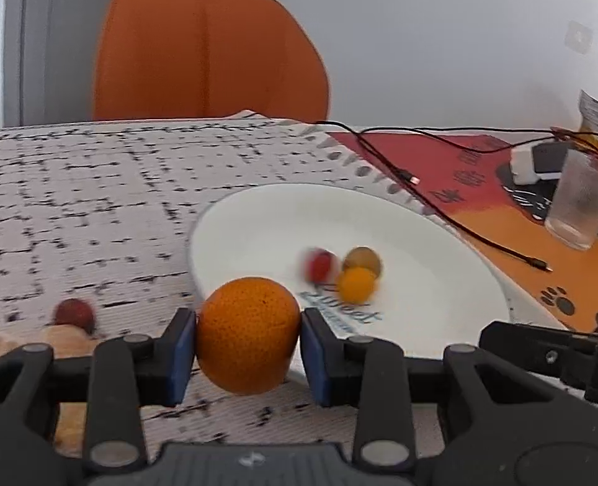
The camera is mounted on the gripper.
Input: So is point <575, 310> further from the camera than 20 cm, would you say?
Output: Yep
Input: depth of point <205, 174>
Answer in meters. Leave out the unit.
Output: 0.416
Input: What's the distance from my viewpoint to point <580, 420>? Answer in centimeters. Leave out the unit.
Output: 6.4
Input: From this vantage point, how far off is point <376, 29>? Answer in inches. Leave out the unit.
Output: 43.5
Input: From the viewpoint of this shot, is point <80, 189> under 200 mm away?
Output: Nope
